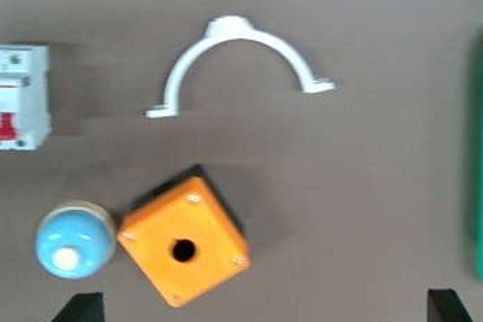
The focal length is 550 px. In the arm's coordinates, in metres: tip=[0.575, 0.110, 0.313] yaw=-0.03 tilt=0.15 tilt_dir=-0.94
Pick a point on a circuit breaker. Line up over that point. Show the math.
Circuit breaker: at (7, 114)
Going straight down, the gripper lands at: (250, 85)
Error right in the picture ≈ -0.173 m
Error up in the picture ≈ -0.001 m
Picture right, in the arm's axes = (cos(yaw), sin(yaw)) = (cos(-0.03), sin(-0.03)) = (1.000, -0.030)
Picture up, in the arm's axes = (-sin(yaw), cos(yaw)) = (0.030, 1.000)
Move = error right × picture right + error up × picture up = -0.173 × (1.000, -0.030) + (-0.001) × (0.030, 1.000) = (-0.173, 0.004) m
Target = tip + move = (0.575, 0.110) + (-0.173, 0.004) = (0.402, 0.114) m
Distance to move = √((-0.173)² + 0.004²) = 0.173 m
Lined up already (within 0.02 m)? 0.173 ≥ 0.02, so no
